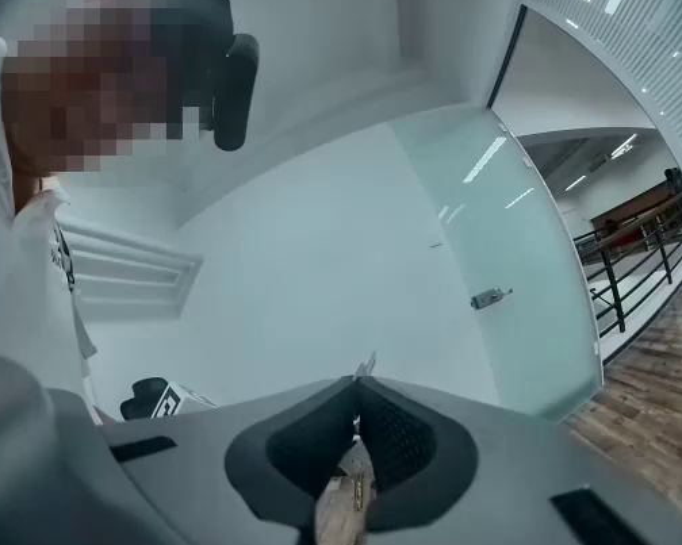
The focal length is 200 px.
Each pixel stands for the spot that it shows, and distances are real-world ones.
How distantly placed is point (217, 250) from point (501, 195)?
2.06m

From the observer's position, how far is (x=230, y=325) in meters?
1.37

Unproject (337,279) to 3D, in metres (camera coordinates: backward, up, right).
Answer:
(-1.199, -0.040, -0.020)

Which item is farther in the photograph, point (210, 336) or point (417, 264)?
point (210, 336)

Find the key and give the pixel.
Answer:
(367, 365)

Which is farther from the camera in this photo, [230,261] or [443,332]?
[230,261]

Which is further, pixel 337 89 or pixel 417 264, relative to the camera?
pixel 337 89

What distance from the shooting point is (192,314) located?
1.51m

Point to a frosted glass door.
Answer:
(514,267)

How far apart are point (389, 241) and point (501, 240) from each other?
65.0 cm

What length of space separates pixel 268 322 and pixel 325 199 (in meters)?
0.90

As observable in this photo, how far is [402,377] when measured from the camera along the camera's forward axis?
0.99 meters

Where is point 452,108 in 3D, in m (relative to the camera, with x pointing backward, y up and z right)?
(-1.142, 1.220, 0.802)

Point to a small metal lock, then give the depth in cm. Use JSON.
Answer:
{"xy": [490, 296], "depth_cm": 89.4}

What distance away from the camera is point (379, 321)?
1.09 m

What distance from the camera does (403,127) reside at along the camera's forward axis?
1.20 m

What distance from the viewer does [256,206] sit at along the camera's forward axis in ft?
4.88

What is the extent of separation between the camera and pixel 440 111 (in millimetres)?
1157

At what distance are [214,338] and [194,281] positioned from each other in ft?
1.78

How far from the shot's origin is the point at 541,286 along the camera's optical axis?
0.86m
